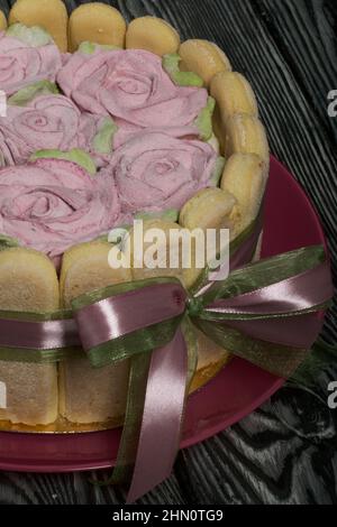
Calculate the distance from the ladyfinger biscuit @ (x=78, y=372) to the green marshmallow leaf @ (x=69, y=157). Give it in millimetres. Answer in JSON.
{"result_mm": 107}
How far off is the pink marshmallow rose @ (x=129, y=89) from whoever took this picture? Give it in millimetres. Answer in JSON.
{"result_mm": 831}
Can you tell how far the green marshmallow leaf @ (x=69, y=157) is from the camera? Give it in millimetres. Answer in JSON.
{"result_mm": 789}
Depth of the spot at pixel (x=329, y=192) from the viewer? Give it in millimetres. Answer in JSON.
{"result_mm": 962}
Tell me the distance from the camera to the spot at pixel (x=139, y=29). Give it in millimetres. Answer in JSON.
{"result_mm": 854}
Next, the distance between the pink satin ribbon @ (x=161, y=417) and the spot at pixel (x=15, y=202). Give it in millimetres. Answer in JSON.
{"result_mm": 119}
